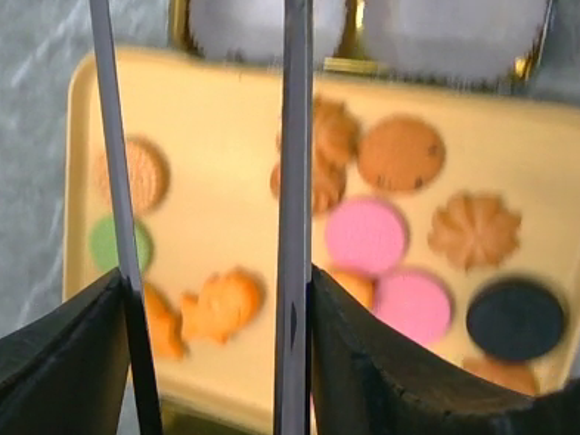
Query: How far from the surface at (56, 400) is the surface at (233, 347)?
A) 46 cm
B) 19 cm
C) 12 cm
D) 29 cm
Result: D
Query: Depth check: is the surface at (573, 266) in front of the surface at (563, 418) from the camera's point of view?
A) Yes
B) No
Result: B
Query: whether the surface at (189, 406) is farther from the viewer than the surface at (470, 74)
A) No
B) Yes
Result: B
Query: Which is nearer to the camera, would you say: the surface at (233, 347) or the surface at (555, 406)?
A) the surface at (233, 347)
B) the surface at (555, 406)
Result: B
Query: I'm wondering how far the surface at (573, 266) is from the surface at (563, 418).
A) 29 cm
B) 50 cm
Result: A
Query: Range to the surface at (56, 400)?
A) 8 cm
B) 6 cm
C) 12 cm
Result: A
